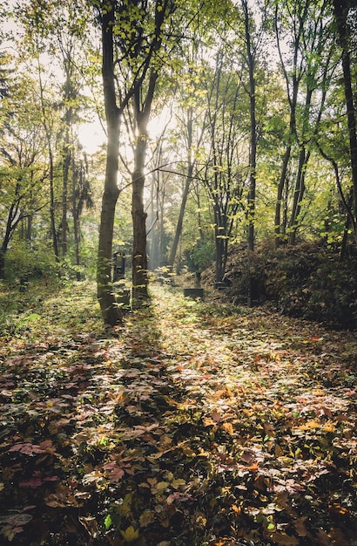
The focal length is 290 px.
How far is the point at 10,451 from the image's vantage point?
2352 mm

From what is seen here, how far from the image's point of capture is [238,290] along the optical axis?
509 inches

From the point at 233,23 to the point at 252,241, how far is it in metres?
8.86

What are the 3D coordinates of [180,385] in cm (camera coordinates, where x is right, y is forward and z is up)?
(3, 377, -147)

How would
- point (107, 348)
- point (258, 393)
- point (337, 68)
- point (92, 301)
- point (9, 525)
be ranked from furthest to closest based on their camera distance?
point (337, 68), point (92, 301), point (107, 348), point (258, 393), point (9, 525)

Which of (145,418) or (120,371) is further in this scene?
(120,371)

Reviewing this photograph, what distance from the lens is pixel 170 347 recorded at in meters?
5.38

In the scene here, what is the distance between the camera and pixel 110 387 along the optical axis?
3.51m

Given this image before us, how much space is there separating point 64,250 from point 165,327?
14.3m

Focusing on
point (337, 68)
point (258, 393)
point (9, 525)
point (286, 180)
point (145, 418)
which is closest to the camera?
point (9, 525)

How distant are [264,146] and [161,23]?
9.92m

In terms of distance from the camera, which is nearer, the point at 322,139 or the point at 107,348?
the point at 107,348

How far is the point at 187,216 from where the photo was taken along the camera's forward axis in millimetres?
27375

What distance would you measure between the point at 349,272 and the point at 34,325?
8.87 metres

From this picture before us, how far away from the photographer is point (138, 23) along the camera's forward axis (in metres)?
6.52

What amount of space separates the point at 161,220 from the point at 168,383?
2644cm

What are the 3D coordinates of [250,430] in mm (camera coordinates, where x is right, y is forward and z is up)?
(742, 2996, -1624)

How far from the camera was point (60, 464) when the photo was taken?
2385 mm

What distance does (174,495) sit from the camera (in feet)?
6.97

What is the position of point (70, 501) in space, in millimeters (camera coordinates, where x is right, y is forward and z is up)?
(-762, 2037, -1599)

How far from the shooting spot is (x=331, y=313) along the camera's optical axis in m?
8.20

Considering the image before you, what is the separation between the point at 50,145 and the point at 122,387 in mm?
17880

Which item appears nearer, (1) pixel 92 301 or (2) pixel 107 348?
(2) pixel 107 348
